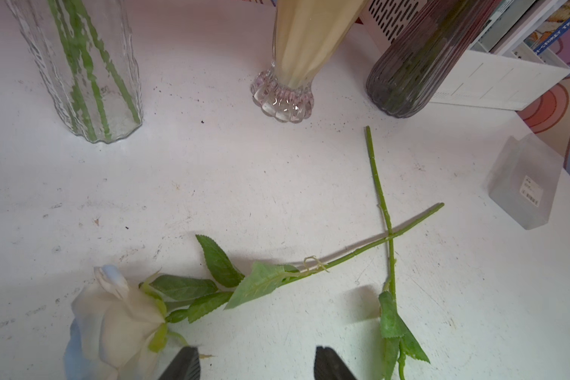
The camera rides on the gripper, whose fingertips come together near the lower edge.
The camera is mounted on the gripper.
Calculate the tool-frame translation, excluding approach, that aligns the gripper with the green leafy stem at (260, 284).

0.2 inches to the right; 1.7 inches down

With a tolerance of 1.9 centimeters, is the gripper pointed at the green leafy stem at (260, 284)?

no

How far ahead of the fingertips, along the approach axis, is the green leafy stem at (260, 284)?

3.6 inches

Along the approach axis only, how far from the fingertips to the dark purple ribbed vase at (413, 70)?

14.2 inches

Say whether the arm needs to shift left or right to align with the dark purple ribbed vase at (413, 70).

right

